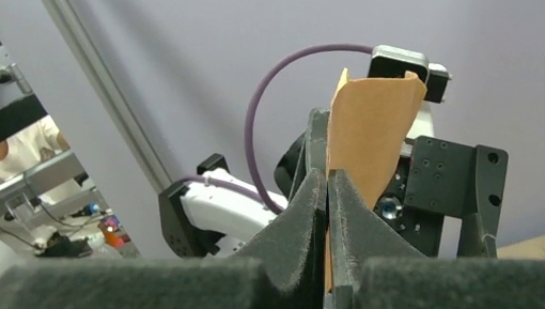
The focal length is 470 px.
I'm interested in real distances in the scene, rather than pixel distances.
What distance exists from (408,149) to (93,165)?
83.9 cm

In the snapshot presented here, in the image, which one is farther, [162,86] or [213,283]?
[162,86]

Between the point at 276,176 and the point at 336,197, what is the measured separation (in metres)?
0.309

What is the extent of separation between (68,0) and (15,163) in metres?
1.056

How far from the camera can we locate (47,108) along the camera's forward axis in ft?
3.263

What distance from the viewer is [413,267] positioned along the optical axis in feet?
0.110

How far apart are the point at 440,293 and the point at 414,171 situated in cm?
28.7

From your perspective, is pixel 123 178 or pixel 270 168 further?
pixel 123 178

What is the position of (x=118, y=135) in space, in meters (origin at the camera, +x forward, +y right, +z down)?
(0.952, -0.298, -0.039)

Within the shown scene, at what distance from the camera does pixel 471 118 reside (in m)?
0.746

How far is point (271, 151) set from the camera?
835 mm

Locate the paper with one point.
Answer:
[369, 126]

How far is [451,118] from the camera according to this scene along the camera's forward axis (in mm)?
752

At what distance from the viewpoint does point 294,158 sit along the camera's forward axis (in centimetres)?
39.0

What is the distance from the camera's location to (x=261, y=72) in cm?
77.3

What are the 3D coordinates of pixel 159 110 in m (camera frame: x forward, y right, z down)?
(0.835, -0.192, -0.077)

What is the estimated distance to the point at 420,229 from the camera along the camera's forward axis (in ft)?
1.009
